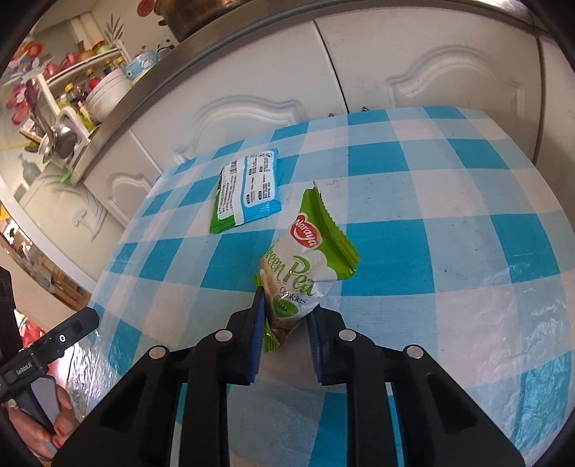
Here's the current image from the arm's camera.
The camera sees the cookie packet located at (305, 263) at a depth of 8.8 cm.
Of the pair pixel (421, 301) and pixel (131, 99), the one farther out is pixel (131, 99).
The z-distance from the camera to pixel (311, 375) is 10.1 cm.
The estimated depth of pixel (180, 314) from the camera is 15.8 cm.
